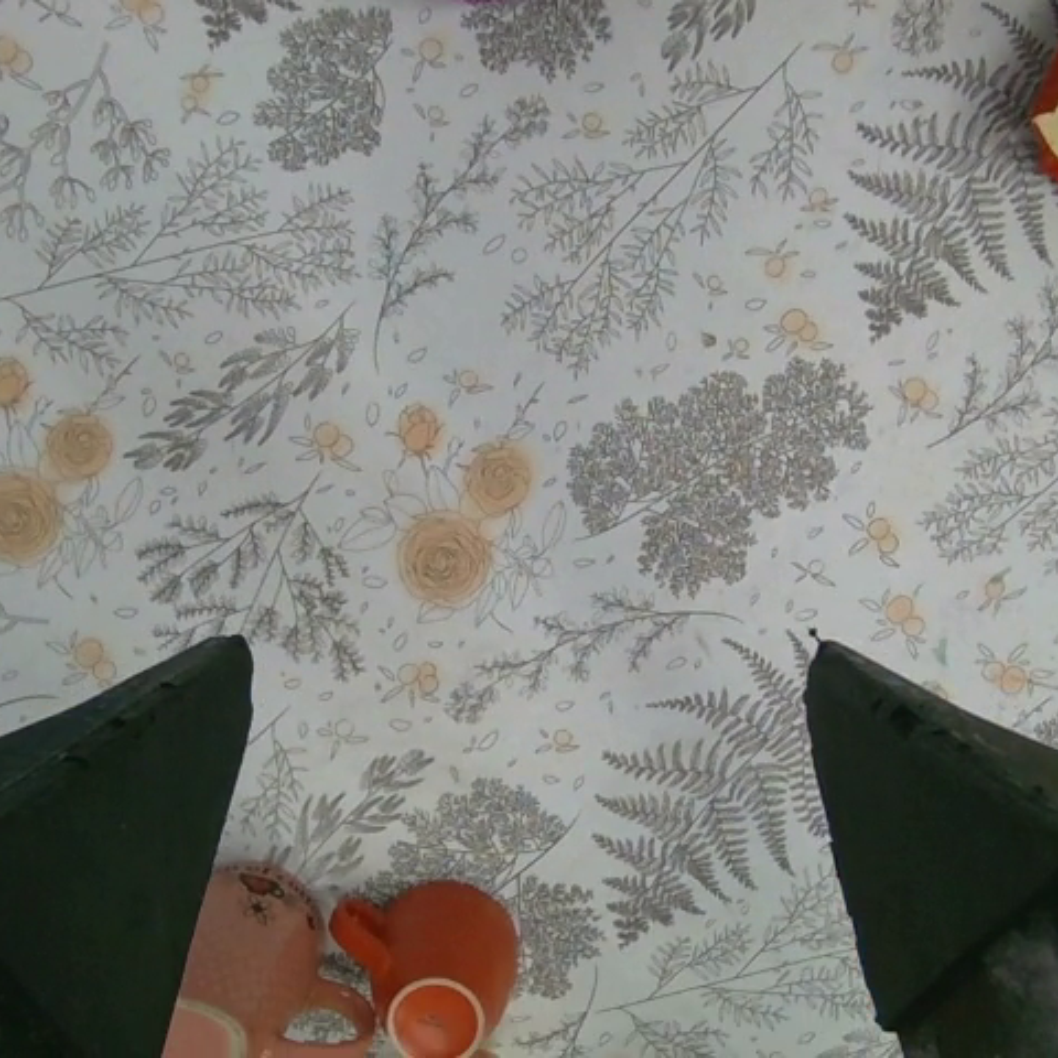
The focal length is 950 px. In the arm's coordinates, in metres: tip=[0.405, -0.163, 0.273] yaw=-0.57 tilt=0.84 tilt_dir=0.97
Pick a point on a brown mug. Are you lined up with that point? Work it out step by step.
Brown mug: pixel (254, 986)
Going straight down, the gripper lands at: (513, 564)
Offset right in the image ≈ -0.095 m
Offset up in the image ≈ -0.149 m
Image right, in the arm's axes = (cos(yaw), sin(yaw)) = (cos(-0.57), sin(-0.57)) = (0.842, -0.540)
Image up, in the arm's axes = (-sin(yaw), cos(yaw)) = (0.540, 0.842)
Move = offset right * image right + offset up * image up = -0.095 * (0.842, -0.540) + (-0.149) * (0.540, 0.842) = (-0.160, -0.074) m
Goal = tip + move = (0.405, -0.163) + (-0.160, -0.074) = (0.245, -0.237) m
Length of the move = sqrt((-0.160)^2 + (-0.074)^2) = 0.176 m
Lined up (within 0.02 m)? 0.176 >= 0.02, so no
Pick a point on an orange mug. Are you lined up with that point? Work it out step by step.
Orange mug: pixel (430, 942)
Going straight down, the gripper lands at: (513, 564)
Offset right in the image ≈ -0.034 m
Offset up in the image ≈ -0.148 m
Image right, in the arm's axes = (cos(yaw), sin(yaw)) = (cos(-0.57), sin(-0.57)) = (0.842, -0.540)
Image up, in the arm's axes = (-sin(yaw), cos(yaw)) = (0.540, 0.842)
Move = offset right * image right + offset up * image up = -0.034 * (0.842, -0.540) + (-0.148) * (0.540, 0.842) = (-0.109, -0.106) m
Goal = tip + move = (0.405, -0.163) + (-0.109, -0.106) = (0.296, -0.269) m
Length of the move = sqrt((-0.109)^2 + (-0.106)^2) = 0.152 m
Lined up (within 0.02 m)? 0.152 >= 0.02, so no
